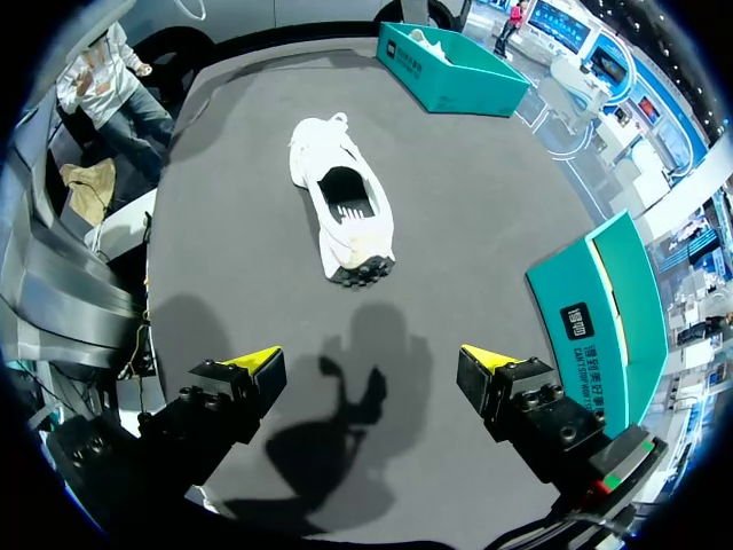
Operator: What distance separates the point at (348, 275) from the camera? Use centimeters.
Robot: 29.1 centimeters
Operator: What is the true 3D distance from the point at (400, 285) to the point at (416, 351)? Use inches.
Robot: 3.5 inches
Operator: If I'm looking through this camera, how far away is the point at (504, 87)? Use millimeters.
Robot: 419 millimeters
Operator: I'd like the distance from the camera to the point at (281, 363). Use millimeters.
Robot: 110 millimeters
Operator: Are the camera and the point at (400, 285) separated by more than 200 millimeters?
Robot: yes
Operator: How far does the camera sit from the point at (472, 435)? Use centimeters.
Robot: 25.4 centimeters
